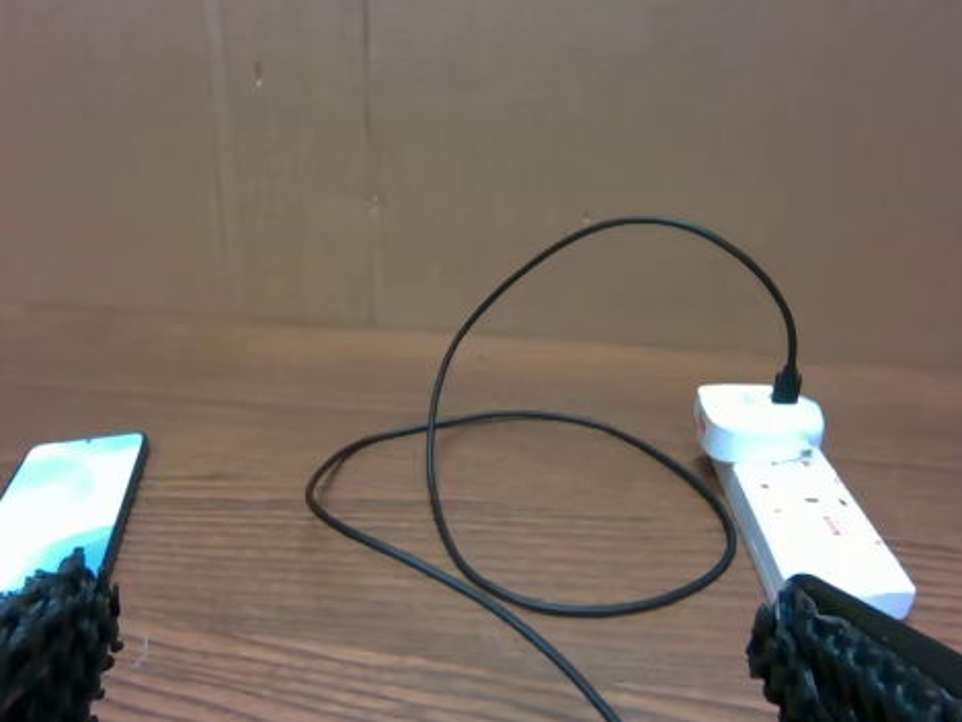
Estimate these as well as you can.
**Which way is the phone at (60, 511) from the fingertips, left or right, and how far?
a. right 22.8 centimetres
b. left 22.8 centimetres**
b

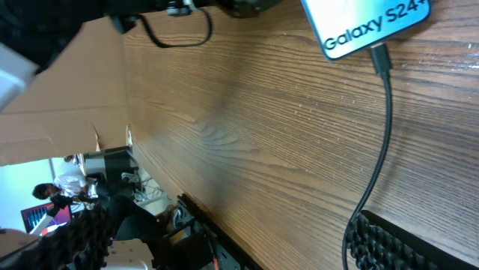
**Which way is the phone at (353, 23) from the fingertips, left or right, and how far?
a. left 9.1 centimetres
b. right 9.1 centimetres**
b

